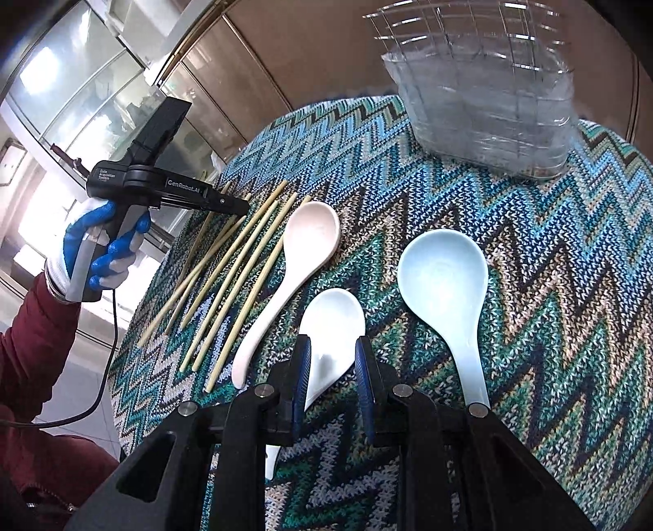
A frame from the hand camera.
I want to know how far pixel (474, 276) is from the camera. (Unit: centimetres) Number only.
11.6
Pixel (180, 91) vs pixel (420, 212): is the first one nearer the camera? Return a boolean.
False
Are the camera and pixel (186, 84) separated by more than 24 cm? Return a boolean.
True
